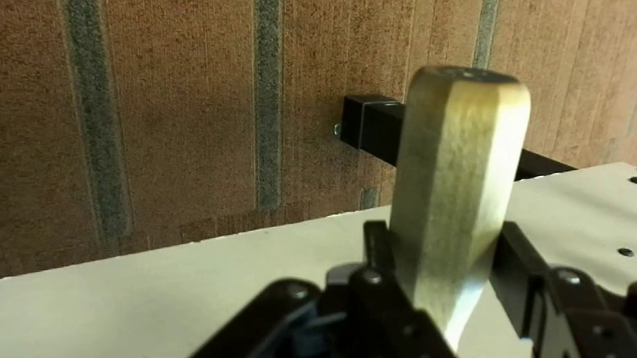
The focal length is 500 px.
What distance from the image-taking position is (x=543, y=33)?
1.423m

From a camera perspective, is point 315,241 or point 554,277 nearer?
point 554,277

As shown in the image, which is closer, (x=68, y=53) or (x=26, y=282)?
(x=26, y=282)

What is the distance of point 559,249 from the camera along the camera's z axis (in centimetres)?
46.7

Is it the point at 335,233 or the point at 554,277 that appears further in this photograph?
the point at 335,233

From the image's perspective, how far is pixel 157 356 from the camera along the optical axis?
29.6 cm

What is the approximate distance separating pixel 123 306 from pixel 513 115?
0.293 meters

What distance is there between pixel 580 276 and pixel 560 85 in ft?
5.290

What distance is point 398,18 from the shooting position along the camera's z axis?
45.09 inches

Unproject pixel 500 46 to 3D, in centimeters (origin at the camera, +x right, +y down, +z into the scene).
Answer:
(49.0, -35.7, 134.8)

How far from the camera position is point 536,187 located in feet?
2.037

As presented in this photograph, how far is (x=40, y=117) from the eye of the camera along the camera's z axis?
33.18 inches

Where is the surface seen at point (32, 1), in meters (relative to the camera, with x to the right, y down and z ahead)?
(-0.424, -0.264, 0.789)

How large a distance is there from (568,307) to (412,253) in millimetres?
55

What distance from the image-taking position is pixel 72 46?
2.737 feet

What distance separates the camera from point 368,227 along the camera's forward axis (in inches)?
6.19

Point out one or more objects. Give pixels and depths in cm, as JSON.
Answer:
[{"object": "foosball table", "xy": [108, 321], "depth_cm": 32.5}]

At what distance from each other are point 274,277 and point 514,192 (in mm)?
349
